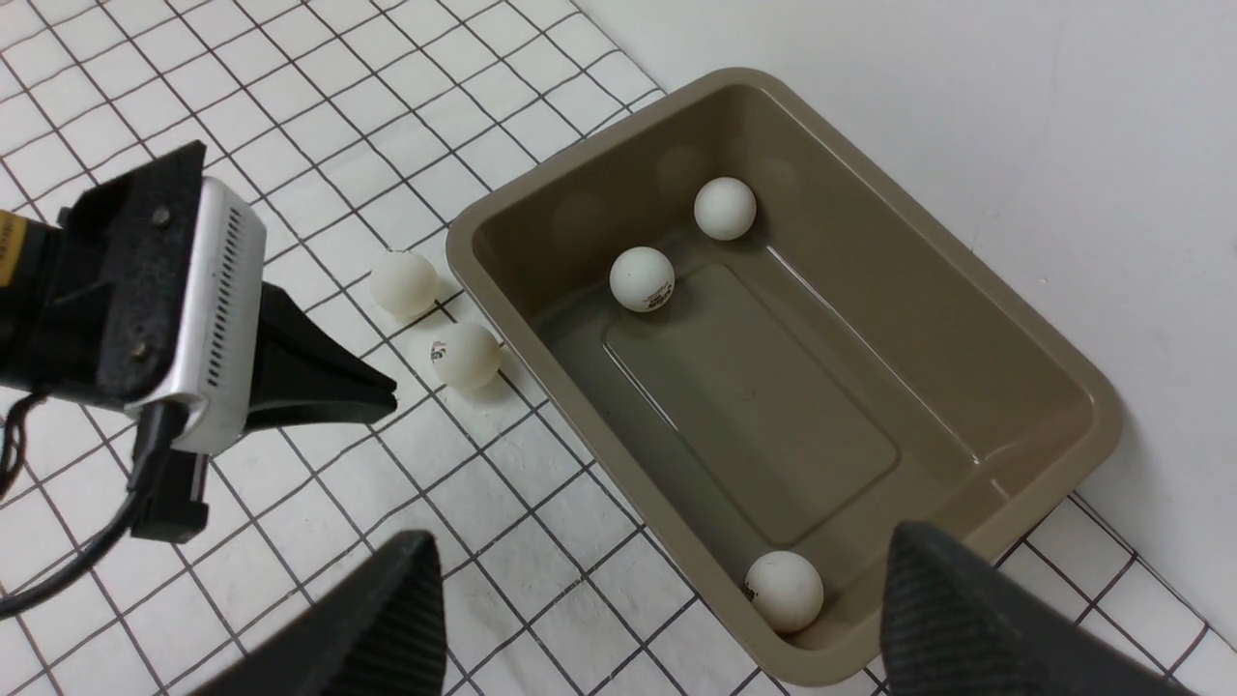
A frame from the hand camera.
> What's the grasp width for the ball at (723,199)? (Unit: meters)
0.040 meters
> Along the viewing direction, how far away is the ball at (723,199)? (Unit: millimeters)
557 millimeters
